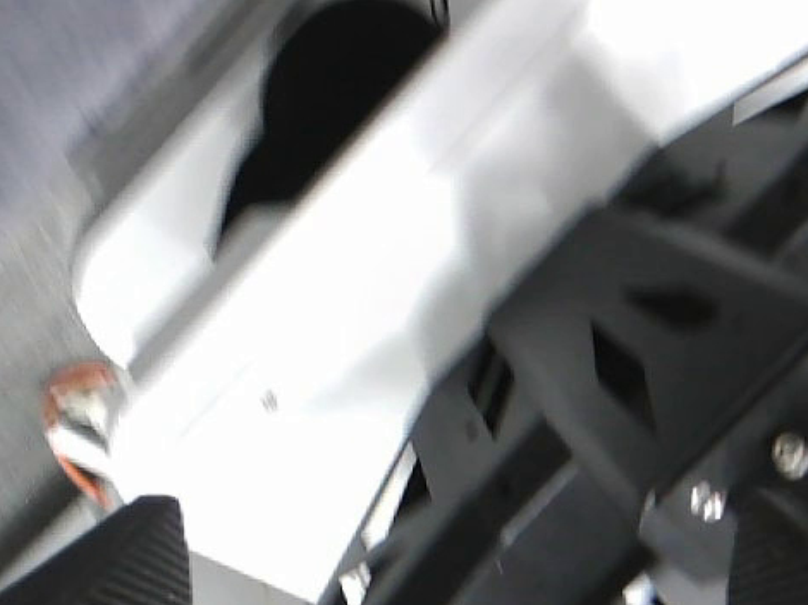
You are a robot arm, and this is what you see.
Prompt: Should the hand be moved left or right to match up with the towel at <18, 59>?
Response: left

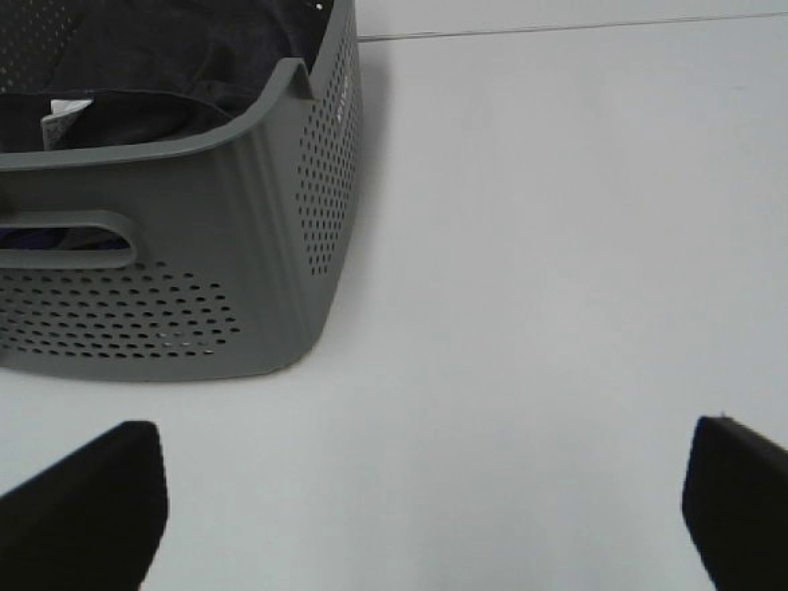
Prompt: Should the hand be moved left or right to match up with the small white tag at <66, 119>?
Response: left

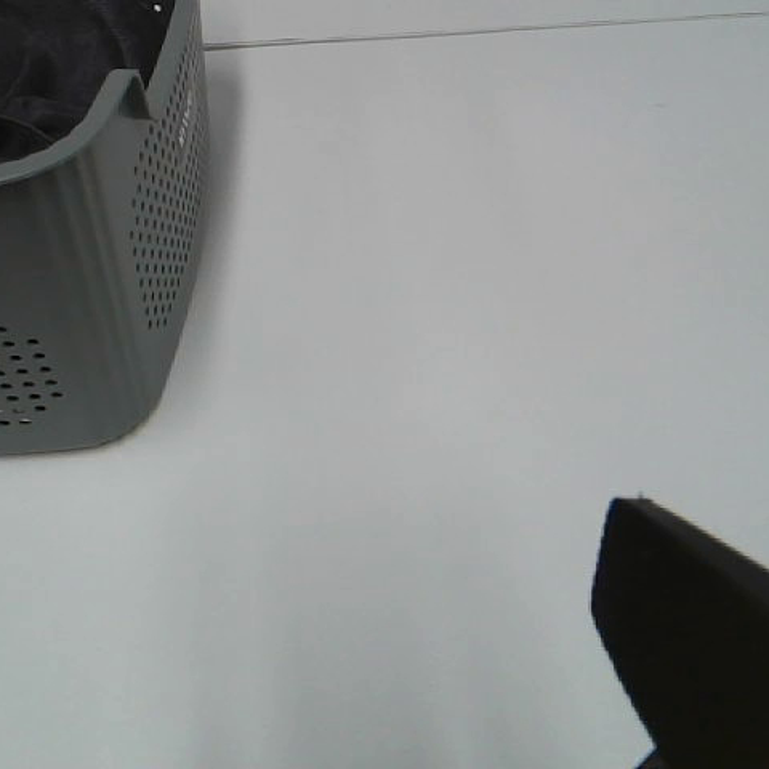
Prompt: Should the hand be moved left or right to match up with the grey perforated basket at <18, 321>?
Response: left

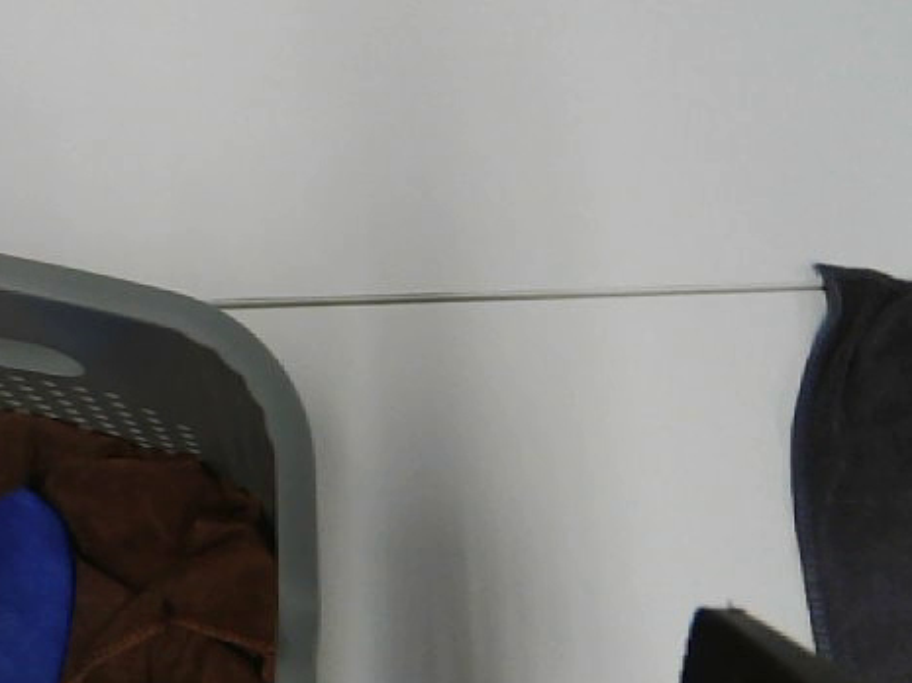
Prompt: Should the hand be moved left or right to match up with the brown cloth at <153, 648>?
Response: left

